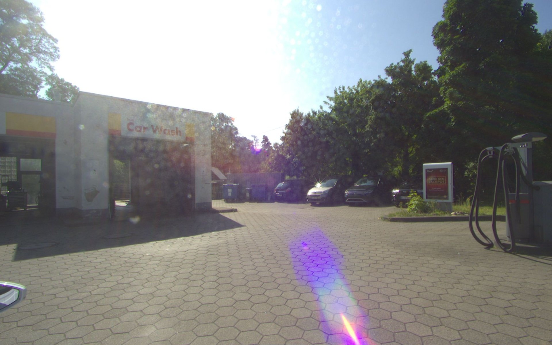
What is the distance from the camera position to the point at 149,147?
1380cm

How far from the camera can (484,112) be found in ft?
40.0

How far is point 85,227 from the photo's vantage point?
8.56m

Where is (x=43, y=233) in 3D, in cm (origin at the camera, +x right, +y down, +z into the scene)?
(-655, 150, 794)

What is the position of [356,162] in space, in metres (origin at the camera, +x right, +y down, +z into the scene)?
(6.15, -1.14, 21.57)

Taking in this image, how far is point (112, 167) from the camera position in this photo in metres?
12.1

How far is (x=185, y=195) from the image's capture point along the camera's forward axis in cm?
1483

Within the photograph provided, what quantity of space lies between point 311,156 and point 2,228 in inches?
714

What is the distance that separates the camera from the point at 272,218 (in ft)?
34.3

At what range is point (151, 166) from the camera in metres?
19.2

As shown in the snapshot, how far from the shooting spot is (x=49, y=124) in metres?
11.2

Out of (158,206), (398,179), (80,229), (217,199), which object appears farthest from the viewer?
(217,199)

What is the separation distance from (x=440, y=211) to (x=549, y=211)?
496cm

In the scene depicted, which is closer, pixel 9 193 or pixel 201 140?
pixel 201 140

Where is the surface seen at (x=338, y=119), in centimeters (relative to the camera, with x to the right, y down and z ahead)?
(523, -469, 2365)

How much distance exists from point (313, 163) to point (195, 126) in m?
11.5

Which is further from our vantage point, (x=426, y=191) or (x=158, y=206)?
(x=158, y=206)

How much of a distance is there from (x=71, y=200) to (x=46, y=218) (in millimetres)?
1040

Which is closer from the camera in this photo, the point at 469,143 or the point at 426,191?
the point at 426,191

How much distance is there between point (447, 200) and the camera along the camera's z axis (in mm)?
10172

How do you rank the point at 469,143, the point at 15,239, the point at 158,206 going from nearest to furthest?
the point at 15,239 < the point at 469,143 < the point at 158,206

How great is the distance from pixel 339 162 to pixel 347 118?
352cm

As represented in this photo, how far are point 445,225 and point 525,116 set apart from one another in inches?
307
